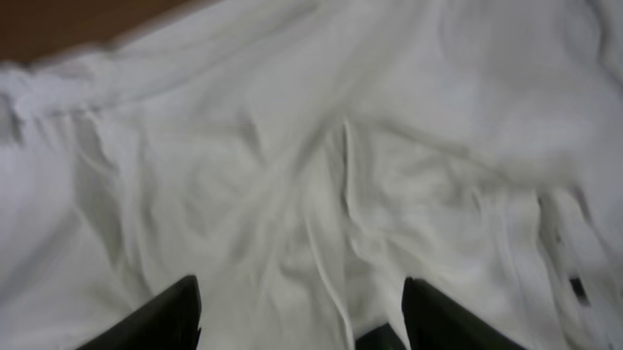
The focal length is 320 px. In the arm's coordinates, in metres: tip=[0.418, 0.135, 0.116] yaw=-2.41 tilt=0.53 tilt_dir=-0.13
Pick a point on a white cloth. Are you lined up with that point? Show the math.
White cloth: at (308, 150)
Where the gripper would land: (375, 220)
Error right in the picture ≈ -0.049 m
Error up in the picture ≈ 0.048 m
Picture right, in the arm's axes = (cos(yaw), sin(yaw)) = (cos(-2.41), sin(-2.41)) = (-0.744, -0.668)
Picture up, in the arm's axes = (-sin(yaw), cos(yaw)) = (0.668, -0.744)
Move = error right · picture right + error up · picture up = -0.049 · (-0.744, -0.668) + 0.048 · (0.668, -0.744) = (0.069, -0.003) m
Goal = tip + move = (0.418, 0.135) + (0.069, -0.003) = (0.487, 0.132) m
Length of the move = √(0.069² + (-0.003)²) = 0.069 m
Lined up (within 0.02 m)? 0.069 ≥ 0.02, so no
